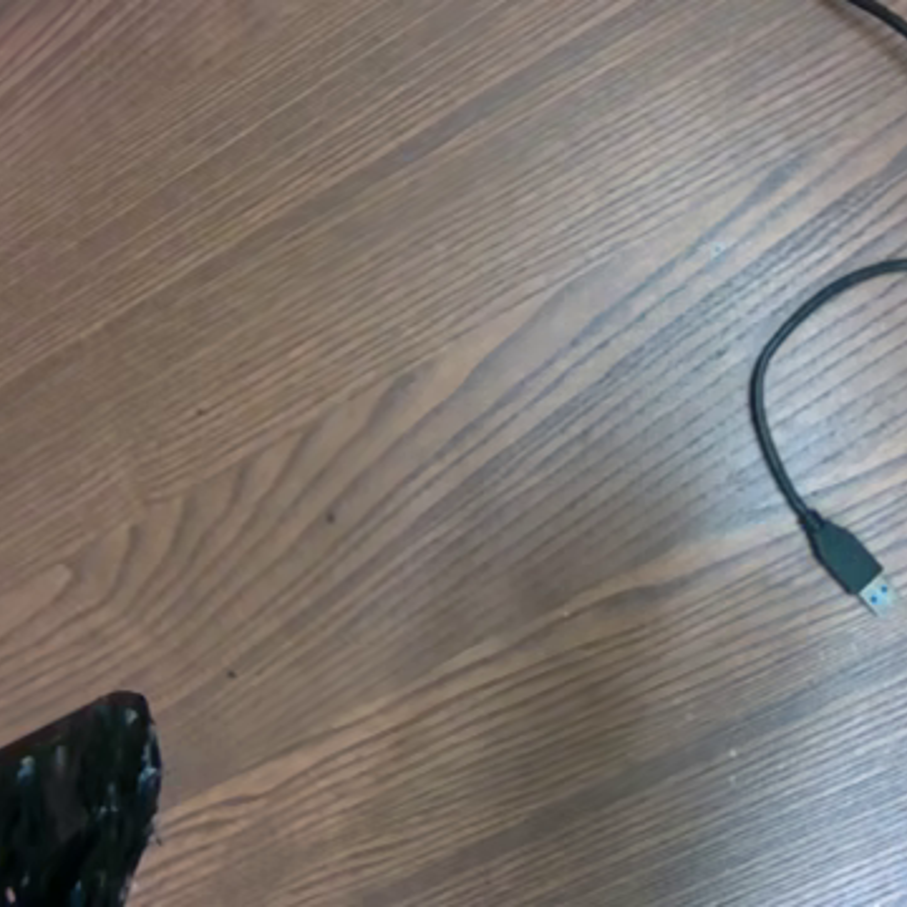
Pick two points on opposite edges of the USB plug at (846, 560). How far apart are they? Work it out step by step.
Real size ≈ 4.9 cm
Edges: (803, 517), (890, 604)
Size in pixels = √((890 − 803)² + (604 − 517)²) = 123 px
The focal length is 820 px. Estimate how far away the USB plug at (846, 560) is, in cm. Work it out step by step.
Distance = focal length × real size ÷ size in pixels = 820 × 4.9 ÷ 123 = 32.7 cm
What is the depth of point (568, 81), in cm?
35.3
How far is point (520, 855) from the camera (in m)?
0.34
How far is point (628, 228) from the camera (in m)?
0.35
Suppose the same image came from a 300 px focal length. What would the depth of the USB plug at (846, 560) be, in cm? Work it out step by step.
Distance = focal length × real size ÷ size in pixels = 300 × 4.9 ÷ 123 = 12.0 cm
